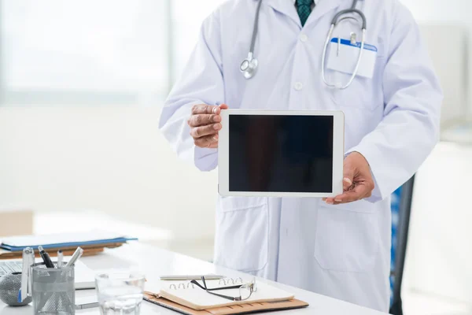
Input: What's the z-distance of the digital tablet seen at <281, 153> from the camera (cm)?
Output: approx. 201 cm
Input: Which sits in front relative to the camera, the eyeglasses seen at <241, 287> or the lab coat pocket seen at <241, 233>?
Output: the eyeglasses
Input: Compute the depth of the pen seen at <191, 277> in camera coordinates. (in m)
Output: approx. 1.95 m
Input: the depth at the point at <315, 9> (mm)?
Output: approx. 2346 mm
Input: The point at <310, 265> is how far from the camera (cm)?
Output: approx. 228 cm
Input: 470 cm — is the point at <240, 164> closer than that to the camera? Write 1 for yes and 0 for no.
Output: 1
